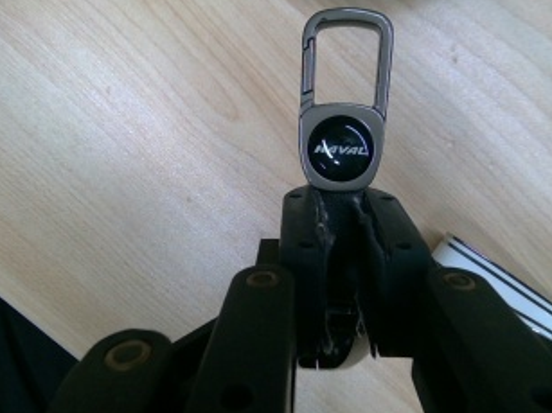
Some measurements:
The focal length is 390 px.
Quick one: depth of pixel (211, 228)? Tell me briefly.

The depth of pixel (211, 228) is 17 cm.

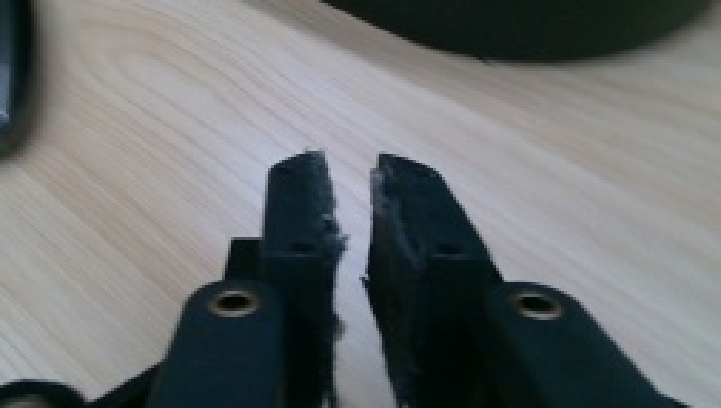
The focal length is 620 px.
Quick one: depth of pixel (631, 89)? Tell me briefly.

The depth of pixel (631, 89) is 18 cm.

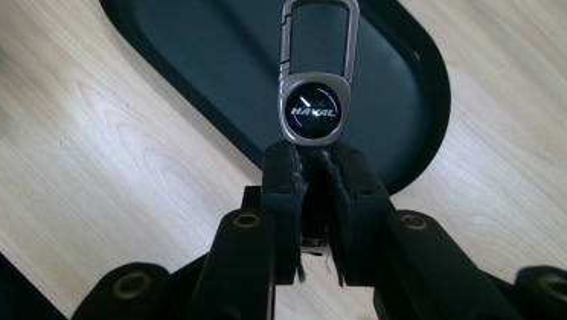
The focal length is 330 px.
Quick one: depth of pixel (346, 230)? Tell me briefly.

The depth of pixel (346, 230) is 8 cm.

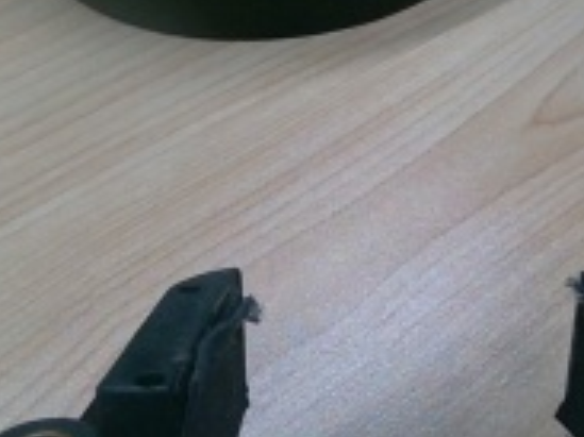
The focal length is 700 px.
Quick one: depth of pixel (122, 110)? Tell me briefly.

The depth of pixel (122, 110) is 18 cm.

